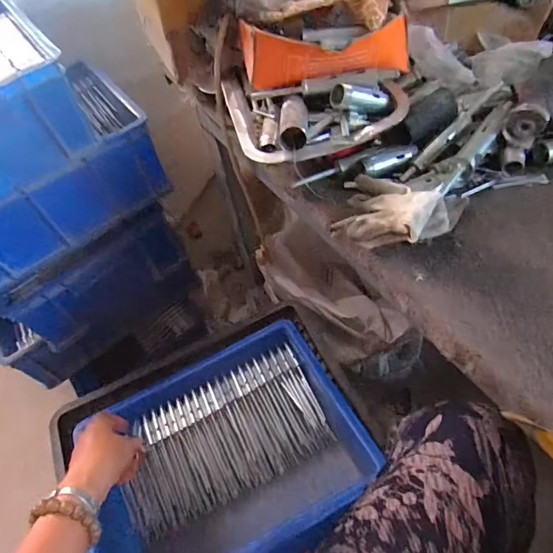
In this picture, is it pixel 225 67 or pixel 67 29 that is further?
pixel 67 29

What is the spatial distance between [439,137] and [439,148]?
1.5cm

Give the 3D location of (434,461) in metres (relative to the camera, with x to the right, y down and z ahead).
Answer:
(0.146, 0.171, 0.390)

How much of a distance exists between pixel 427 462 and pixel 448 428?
0.124 ft

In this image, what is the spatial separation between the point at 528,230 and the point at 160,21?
20.31 inches

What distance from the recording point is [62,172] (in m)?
0.58

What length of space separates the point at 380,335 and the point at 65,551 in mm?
546

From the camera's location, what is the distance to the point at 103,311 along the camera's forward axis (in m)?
0.77

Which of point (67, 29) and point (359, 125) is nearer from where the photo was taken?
point (359, 125)

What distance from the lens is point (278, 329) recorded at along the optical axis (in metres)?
0.63

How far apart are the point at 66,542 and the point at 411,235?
0.41m

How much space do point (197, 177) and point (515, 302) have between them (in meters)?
0.99

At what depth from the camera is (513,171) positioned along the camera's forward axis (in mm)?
452

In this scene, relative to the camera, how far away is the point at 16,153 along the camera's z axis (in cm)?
52.8

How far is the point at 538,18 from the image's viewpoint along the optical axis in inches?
19.74

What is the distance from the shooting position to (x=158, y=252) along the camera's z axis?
76.2 centimetres

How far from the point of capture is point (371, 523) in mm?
392

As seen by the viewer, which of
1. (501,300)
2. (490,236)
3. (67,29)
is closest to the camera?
(501,300)

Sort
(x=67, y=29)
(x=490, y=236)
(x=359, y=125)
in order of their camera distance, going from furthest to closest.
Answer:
(x=67, y=29) > (x=359, y=125) > (x=490, y=236)

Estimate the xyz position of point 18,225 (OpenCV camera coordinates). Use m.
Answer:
(-0.373, -0.074, 0.604)

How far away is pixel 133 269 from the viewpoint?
0.75 metres

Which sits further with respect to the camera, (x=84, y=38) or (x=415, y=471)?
(x=84, y=38)

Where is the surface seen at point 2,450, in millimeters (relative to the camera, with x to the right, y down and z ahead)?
(-637, 405, 970)
